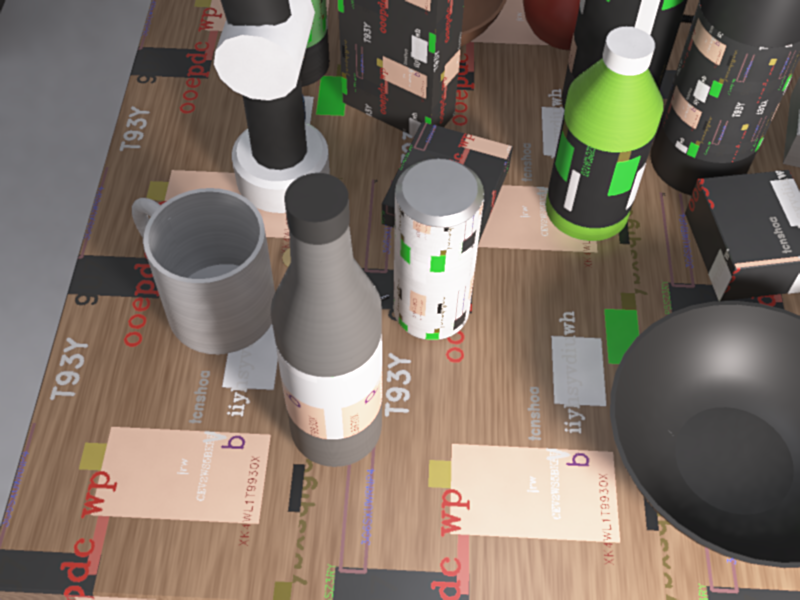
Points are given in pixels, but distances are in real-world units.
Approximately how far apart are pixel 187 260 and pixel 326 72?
0.759 feet

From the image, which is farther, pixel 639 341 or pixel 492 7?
pixel 492 7

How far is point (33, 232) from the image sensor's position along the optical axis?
74.23 inches

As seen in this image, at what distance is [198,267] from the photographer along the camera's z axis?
0.71 meters

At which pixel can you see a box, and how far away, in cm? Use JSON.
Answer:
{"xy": [748, 233], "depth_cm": 69.5}

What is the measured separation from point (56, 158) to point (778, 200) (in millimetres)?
1612

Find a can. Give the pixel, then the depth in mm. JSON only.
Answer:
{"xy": [435, 246], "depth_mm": 597}

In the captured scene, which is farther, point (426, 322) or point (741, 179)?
point (741, 179)

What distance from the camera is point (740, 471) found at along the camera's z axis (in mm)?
633

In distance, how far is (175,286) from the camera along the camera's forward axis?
620 millimetres

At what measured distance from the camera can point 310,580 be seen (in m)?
0.59

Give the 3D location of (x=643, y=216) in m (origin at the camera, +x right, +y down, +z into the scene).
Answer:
(0.185, -0.063, 0.754)

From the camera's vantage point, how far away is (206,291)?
619mm

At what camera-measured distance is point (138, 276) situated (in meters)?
0.72

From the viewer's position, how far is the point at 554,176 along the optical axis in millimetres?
720

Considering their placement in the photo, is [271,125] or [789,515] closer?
[789,515]

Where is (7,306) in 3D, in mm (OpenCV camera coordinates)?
(-707, 12, 1790)

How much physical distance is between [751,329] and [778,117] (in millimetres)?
247

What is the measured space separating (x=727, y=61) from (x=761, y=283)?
0.512ft
